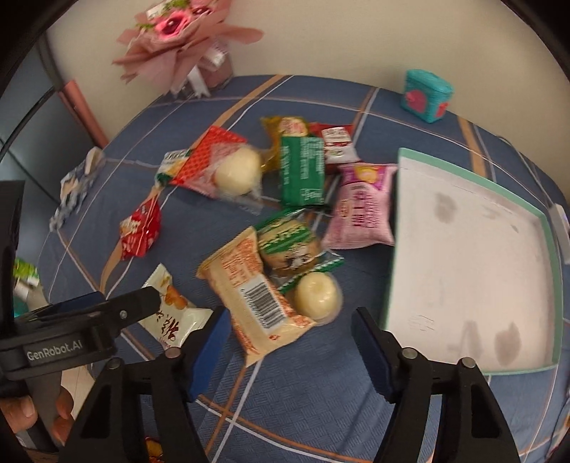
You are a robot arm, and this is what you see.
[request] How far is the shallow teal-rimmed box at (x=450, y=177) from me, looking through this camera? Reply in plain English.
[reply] I'd say 21.6 cm.
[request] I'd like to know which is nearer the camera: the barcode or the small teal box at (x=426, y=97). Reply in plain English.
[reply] The barcode is nearer the lens.
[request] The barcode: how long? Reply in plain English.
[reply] I'd say 3.8 cm.
